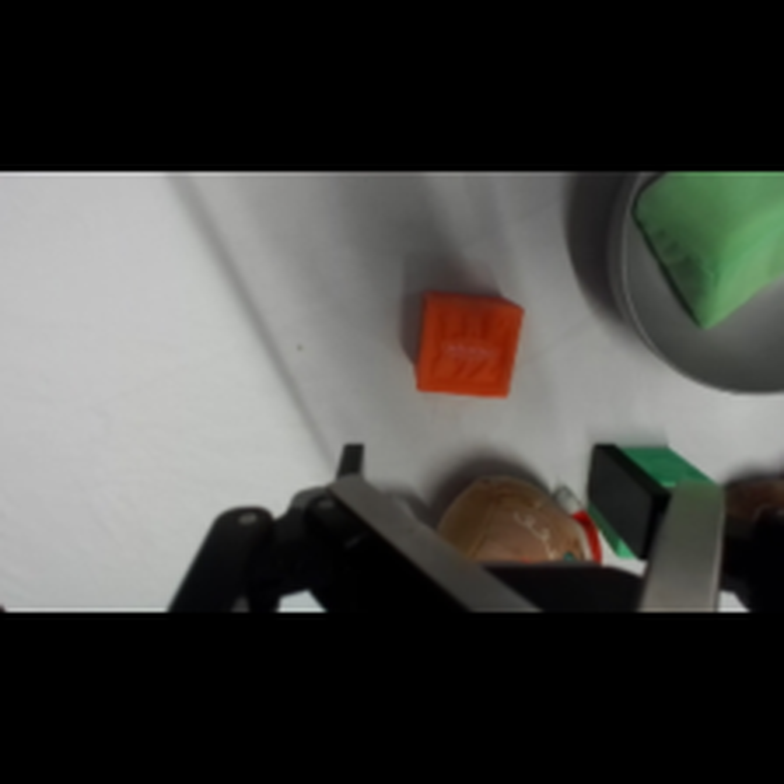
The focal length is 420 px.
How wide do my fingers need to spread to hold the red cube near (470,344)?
5.8 centimeters

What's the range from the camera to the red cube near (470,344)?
24.7 centimeters

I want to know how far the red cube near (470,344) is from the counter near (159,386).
23.1 centimeters

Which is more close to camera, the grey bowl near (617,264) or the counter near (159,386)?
the grey bowl

